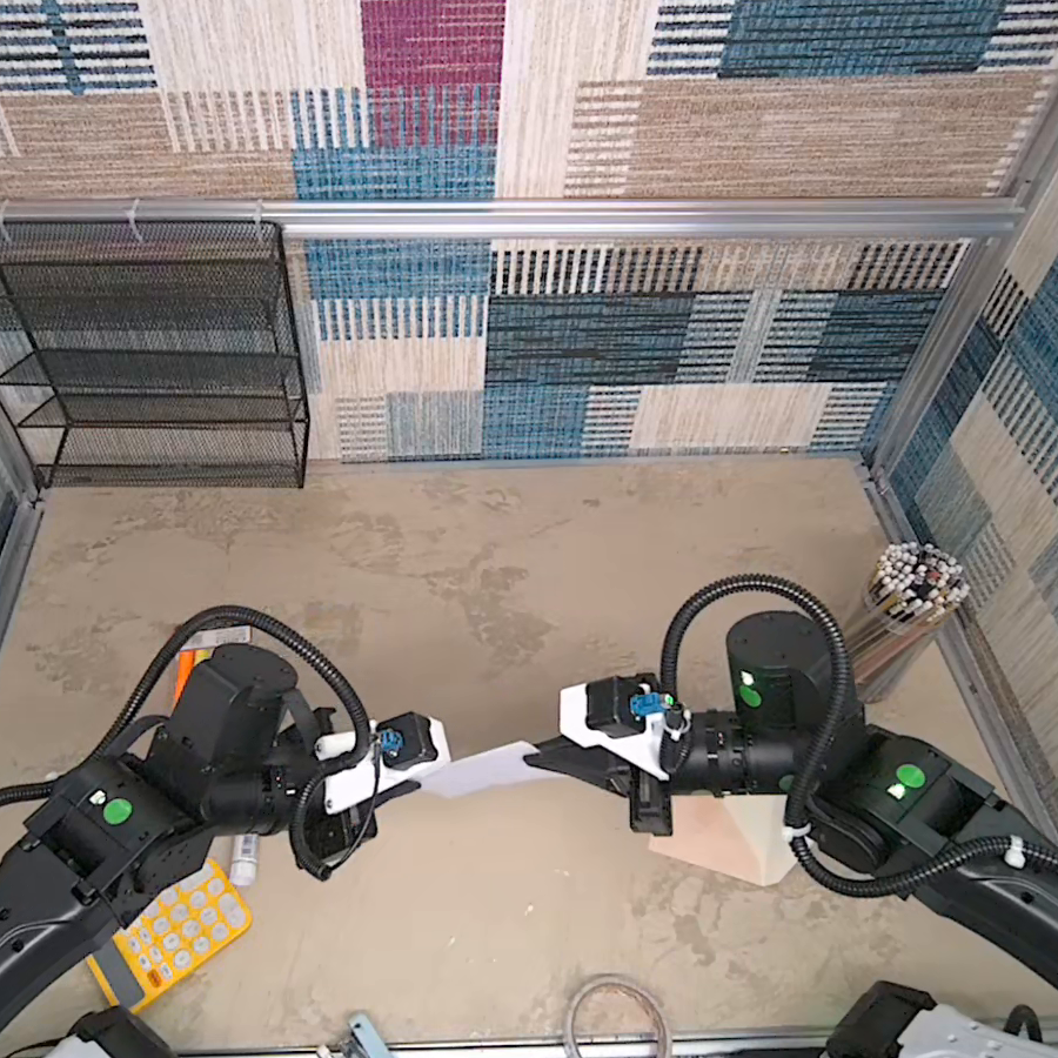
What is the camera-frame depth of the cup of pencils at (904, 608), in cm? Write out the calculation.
Physical span ≈ 14.5 cm
Edges: (874, 671), (935, 546)
Span in the image = √((935 - 874)² + (671 - 546)²) = 139 px
Focal length ≈ 890 px
Distance from the camera = focal length × physical span / span in the image = 890 × 14.5 / 139 = 92.8 cm
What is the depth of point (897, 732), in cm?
55.4
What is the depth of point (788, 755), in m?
0.574
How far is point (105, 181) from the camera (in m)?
0.936
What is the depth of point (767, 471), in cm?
122.8
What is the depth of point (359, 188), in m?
0.954
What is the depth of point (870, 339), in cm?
111.7
